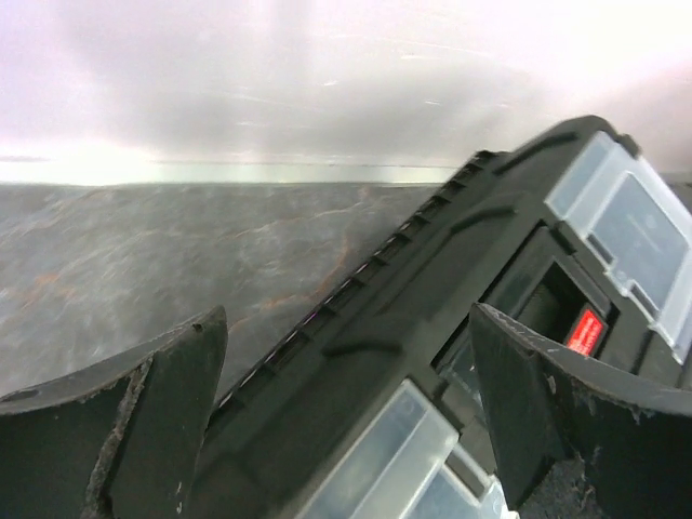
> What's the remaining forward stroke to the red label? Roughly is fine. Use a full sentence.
The approach-axis offset between the TCP and the red label is 40 millimetres.
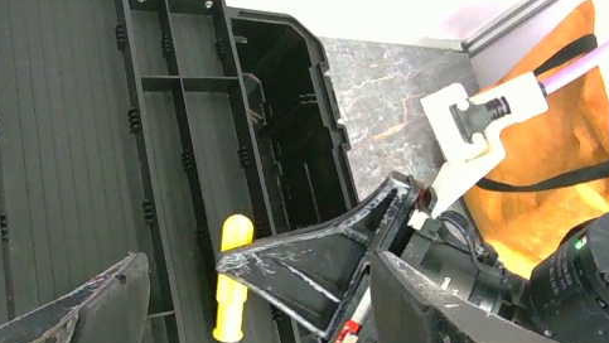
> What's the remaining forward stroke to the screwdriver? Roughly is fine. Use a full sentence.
The approach-axis offset between the TCP and the screwdriver is 109 millimetres.
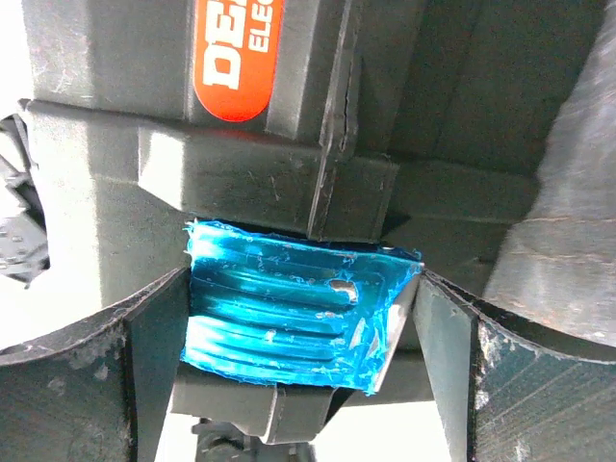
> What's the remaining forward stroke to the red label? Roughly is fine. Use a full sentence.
The approach-axis offset between the TCP and the red label is 45 millimetres.
